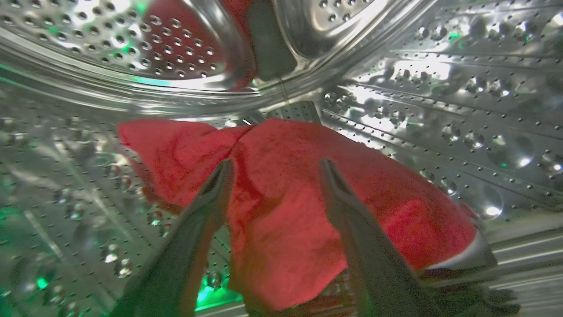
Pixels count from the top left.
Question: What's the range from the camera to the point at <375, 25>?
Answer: About 10.2 inches

